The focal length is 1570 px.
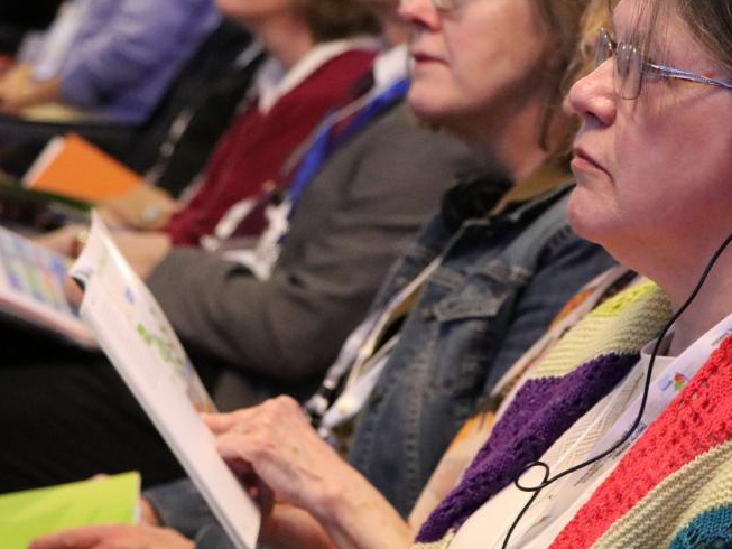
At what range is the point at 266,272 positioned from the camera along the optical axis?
2.59 m

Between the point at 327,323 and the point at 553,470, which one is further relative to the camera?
the point at 327,323

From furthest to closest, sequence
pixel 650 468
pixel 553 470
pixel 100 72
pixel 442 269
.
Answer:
pixel 100 72
pixel 442 269
pixel 553 470
pixel 650 468

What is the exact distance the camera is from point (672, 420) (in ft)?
3.79

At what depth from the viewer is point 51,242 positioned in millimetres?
3019

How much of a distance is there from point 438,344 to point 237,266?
752 mm

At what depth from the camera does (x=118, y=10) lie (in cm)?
485

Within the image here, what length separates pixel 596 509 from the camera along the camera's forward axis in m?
1.17

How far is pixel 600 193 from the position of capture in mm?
1263

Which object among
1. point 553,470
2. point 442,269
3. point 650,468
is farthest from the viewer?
point 442,269

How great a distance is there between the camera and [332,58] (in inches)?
116

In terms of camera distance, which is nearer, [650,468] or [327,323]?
[650,468]

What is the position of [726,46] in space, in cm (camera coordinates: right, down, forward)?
(27, -17, 119)

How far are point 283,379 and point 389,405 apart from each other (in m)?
0.55

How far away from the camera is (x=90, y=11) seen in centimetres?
500

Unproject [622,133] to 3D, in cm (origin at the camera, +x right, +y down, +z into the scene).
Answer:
(20, -11, 125)

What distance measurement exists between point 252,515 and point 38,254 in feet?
3.79

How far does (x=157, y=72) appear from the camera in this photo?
4534mm

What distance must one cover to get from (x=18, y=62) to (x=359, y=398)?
4516 mm

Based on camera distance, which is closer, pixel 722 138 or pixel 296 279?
pixel 722 138

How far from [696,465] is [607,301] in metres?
0.42

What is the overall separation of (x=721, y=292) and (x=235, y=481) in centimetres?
63

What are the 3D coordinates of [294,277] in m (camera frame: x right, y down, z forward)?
(-0.11, 0.00, 2.31)
